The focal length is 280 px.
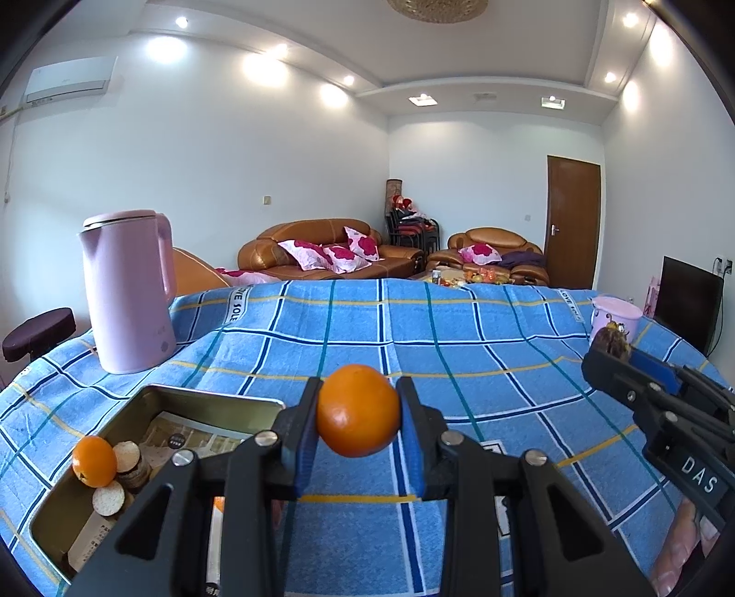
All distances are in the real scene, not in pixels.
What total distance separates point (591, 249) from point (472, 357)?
14.150 ft

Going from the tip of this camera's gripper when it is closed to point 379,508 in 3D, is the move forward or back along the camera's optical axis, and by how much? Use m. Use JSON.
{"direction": "forward", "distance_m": 0.025}

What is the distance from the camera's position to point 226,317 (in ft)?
1.356

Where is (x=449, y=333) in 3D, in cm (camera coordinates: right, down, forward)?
(13.3, 2.8, 40.0)

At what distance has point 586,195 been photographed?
2795mm

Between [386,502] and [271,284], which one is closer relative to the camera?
[386,502]

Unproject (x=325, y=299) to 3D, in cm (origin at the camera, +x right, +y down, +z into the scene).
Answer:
(-5.2, -2.3, 43.7)

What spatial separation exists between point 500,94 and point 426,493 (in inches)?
170.50

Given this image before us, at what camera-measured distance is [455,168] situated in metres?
3.722

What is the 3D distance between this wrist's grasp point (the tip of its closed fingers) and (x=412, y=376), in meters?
0.191

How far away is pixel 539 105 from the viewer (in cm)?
250.1

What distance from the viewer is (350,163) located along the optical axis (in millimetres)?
3454

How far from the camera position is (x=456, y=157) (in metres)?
3.661

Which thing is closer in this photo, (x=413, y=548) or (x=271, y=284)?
(x=413, y=548)

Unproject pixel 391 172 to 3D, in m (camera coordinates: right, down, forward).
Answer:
(0.537, -2.376, 4.265)

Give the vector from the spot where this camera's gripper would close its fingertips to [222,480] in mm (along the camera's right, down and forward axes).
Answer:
(-39, 12, -68)

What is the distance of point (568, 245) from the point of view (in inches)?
124.66

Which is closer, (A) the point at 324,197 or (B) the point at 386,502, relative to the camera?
(B) the point at 386,502

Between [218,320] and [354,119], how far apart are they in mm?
4024

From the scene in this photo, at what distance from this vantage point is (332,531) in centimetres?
13.8

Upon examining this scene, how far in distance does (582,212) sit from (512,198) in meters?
1.129

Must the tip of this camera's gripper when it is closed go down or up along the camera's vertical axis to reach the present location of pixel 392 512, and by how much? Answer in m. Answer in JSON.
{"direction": "down", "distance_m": 0.098}

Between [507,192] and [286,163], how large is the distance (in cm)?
307.6

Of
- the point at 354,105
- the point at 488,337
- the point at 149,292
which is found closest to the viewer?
the point at 149,292

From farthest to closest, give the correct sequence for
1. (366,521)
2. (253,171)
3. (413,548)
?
1. (253,171)
2. (366,521)
3. (413,548)

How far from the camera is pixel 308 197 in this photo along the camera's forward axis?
2972mm

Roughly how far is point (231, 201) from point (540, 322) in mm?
2544
